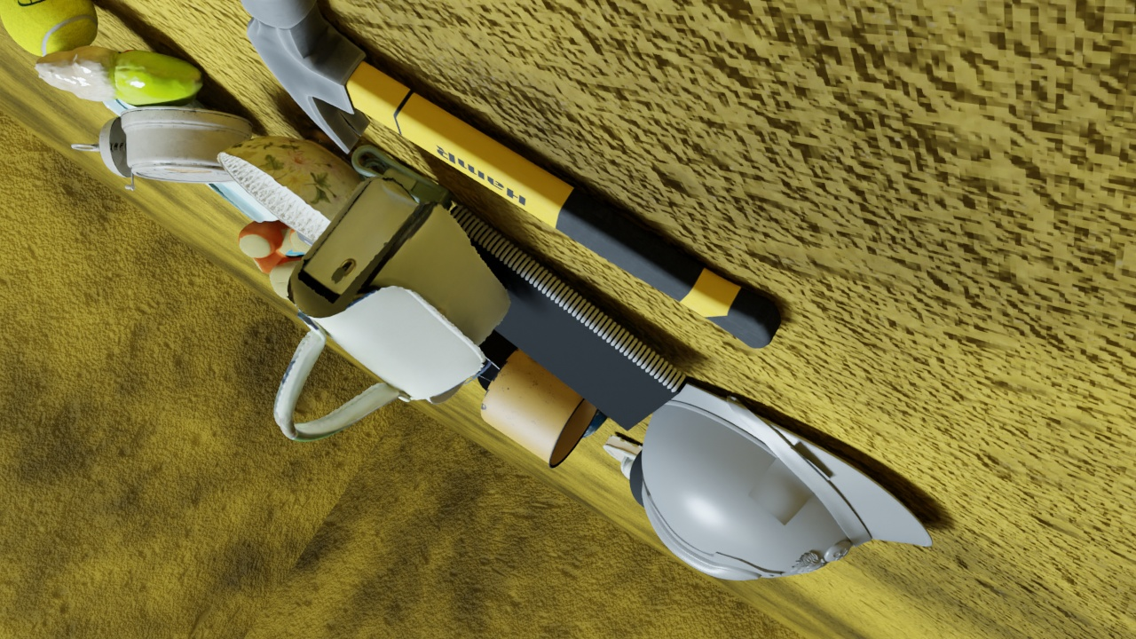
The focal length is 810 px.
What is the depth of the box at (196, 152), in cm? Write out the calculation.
Edge pixels: (102, 160), (277, 218)
True size ≈ 18.4 cm
Apparent size = sqrt((277 - 102)^2 + (218 - 160)^2) = 184 px
Depth = focal length * true size / apparent size = 810 * 18.4 / 184 = 81.0 cm
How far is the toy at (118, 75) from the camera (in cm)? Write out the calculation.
Edge pixels: (34, 67), (201, 82)
True size ≈ 13.5 cm
Apparent size = sqrt((201 - 34)^2 + (82 - 67)^2) = 168 px
Depth = focal length * true size / apparent size = 810 * 13.5 / 168 = 65.1 cm
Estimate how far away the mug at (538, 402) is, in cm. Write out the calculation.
Edge pixels: (494, 379), (580, 441)
True size ≈ 11.0 cm
Apparent size = sqrt((580 - 494)^2 + (441 - 379)^2) = 106 px
Depth = focal length * true size / apparent size = 810 * 11.0 / 106 = 84.1 cm
